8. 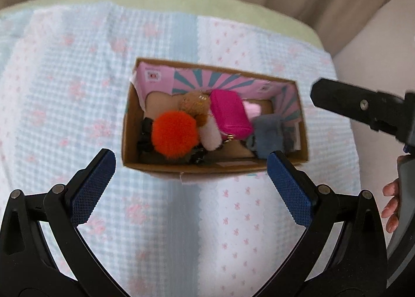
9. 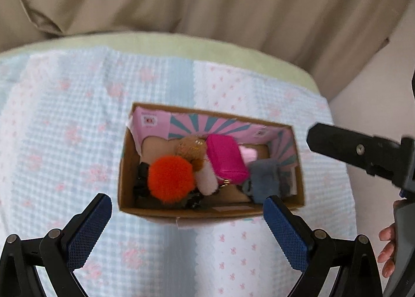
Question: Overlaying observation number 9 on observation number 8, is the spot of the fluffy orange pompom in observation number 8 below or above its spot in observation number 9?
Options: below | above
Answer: above

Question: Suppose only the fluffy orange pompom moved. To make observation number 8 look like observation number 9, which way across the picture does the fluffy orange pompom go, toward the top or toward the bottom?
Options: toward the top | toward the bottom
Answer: toward the bottom

